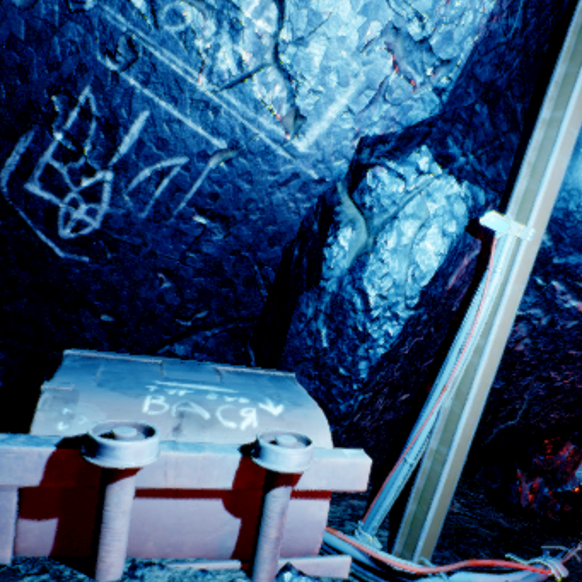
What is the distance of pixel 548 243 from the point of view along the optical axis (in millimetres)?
3187

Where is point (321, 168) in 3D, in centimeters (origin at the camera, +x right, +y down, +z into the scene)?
(22, -73, 345)

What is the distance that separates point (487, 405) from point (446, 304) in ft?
3.78

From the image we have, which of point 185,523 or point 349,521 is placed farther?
point 349,521

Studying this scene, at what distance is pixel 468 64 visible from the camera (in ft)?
10.2

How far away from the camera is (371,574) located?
2.56m

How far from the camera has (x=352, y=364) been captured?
137 inches

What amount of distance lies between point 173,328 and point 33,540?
6.15ft

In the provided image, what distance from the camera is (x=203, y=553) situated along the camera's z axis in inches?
99.7

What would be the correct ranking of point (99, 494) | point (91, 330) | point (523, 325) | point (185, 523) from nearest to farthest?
point (99, 494)
point (185, 523)
point (523, 325)
point (91, 330)

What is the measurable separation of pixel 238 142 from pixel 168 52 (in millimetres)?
545

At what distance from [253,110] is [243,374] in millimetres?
1541

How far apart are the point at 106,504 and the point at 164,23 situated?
2.31 m

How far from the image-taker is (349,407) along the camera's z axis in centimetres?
353

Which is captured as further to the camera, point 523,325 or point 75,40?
point 523,325

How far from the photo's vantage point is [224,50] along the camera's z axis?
123 inches

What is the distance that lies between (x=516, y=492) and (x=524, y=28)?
11.9 ft

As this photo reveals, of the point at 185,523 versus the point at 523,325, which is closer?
the point at 185,523

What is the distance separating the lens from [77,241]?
12.1 ft

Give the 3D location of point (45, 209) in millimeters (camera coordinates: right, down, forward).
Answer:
(-1377, -445, 3561)

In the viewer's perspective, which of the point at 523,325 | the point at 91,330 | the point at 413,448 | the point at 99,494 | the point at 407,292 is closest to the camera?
the point at 99,494

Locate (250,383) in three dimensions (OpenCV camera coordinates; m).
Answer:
(-0.22, 0.56, 3.29)

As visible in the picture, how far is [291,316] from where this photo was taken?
3.66m
